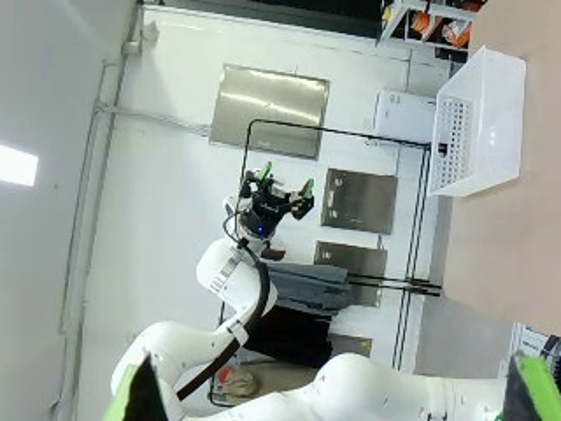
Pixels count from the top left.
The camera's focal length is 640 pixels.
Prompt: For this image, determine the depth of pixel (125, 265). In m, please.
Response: 4.113 m

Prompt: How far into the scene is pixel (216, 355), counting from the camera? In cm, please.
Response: 123.2 cm

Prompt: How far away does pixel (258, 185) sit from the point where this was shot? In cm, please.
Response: 127.3 cm

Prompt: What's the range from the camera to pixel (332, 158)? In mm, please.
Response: 4201 mm

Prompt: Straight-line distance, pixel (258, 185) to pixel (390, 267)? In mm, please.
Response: 3002 mm

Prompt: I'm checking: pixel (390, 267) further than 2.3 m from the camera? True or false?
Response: True

